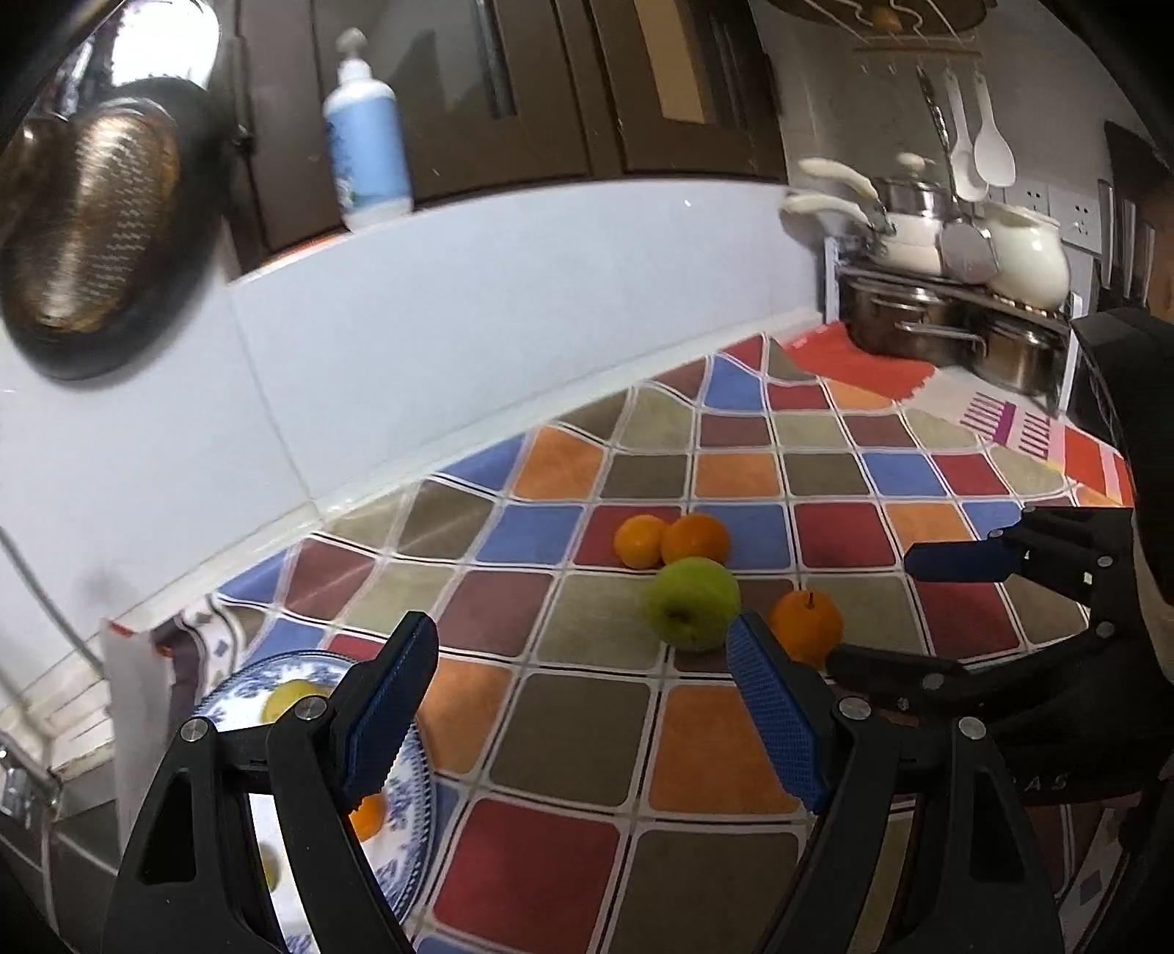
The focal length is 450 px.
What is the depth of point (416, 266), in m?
0.297
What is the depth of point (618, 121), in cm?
38.0
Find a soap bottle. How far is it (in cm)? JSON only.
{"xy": [385, 170], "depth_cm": 25.3}
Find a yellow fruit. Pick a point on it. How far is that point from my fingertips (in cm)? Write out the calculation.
Where the fingertips would meet: at (580, 616), depth ≈ 13.1 cm
Yellow fruit: at (637, 538), depth ≈ 27.4 cm
Forward = object depth − fingertip depth = 27.4 − 13.1 = 14.3 cm
Right of the fingertips ≈ 3.5 cm
Down from the fingertips ≈ -1.1 cm
Straight-line distance = √(forward² + right² + down²) = √(14.3² + 3.5² + (-1.1)²) = 14.8 cm
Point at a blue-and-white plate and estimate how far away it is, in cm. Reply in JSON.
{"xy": [397, 853], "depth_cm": 14.2}
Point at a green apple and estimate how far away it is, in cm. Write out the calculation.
Pixel: (690, 601)
Opposite edges: (671, 645), (711, 560)
Size in pixels = √((711 − 671)² + (645 − 560)²) = 94 px
Real size ≈ 4.7 cm
Depth = focal length × real size / size in pixels = 450 × 4.7 / 94 = 22.5 cm
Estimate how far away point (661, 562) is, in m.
0.286
